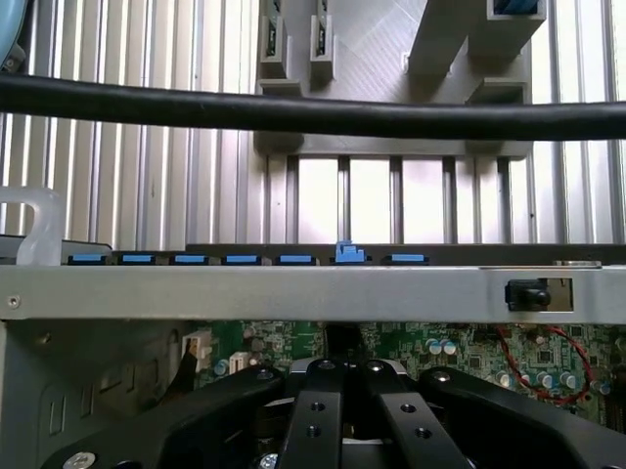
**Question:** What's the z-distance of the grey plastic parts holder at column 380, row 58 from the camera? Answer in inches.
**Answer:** 11.5

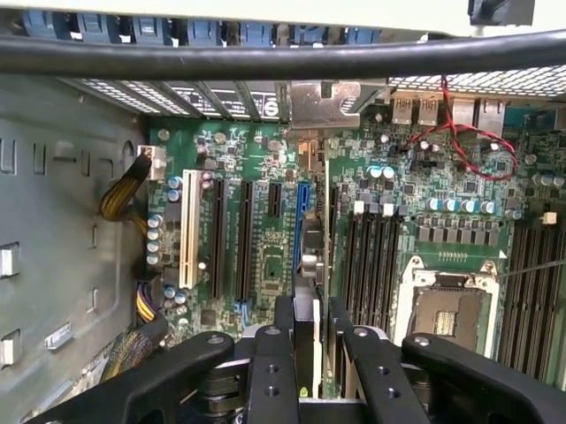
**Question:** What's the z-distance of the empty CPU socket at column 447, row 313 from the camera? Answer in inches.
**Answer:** 10.4

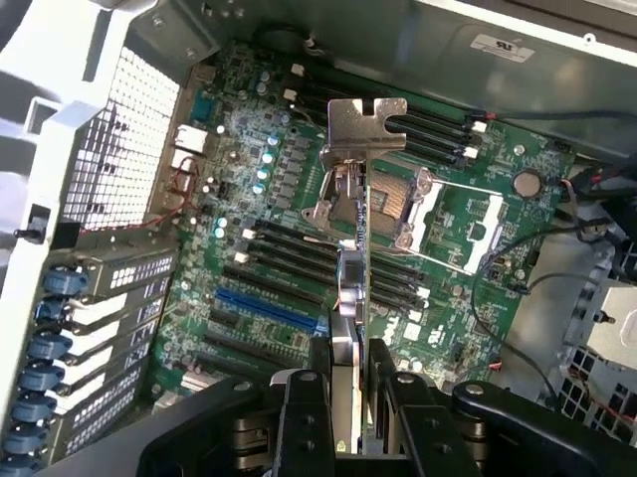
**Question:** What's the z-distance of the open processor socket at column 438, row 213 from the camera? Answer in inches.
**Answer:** 12.5

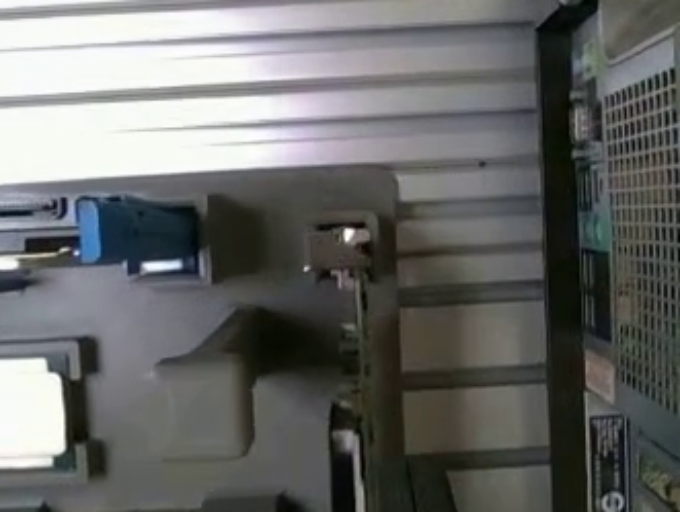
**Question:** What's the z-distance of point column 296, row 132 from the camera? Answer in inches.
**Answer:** 14.9

